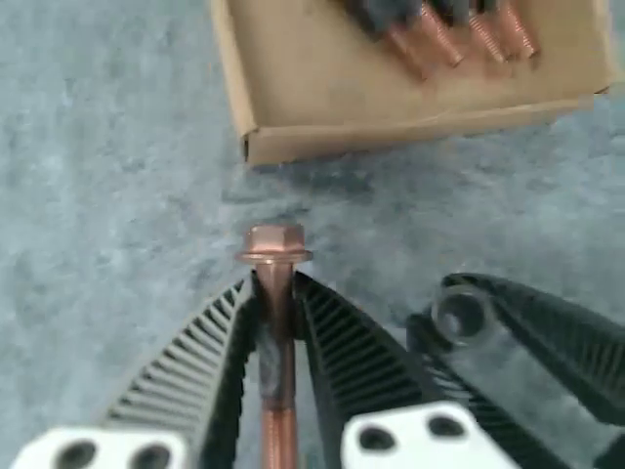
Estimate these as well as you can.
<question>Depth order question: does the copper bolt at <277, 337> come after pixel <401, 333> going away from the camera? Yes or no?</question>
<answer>No.</answer>
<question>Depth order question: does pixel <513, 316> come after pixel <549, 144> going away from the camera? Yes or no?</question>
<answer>No.</answer>
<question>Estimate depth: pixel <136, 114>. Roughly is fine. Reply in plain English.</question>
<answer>The estimated depth of pixel <136, 114> from the camera is 19 cm.</answer>
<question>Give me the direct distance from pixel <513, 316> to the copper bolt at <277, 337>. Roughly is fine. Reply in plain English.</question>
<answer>The direct distance between pixel <513, 316> and the copper bolt at <277, 337> works out to 8 cm.</answer>
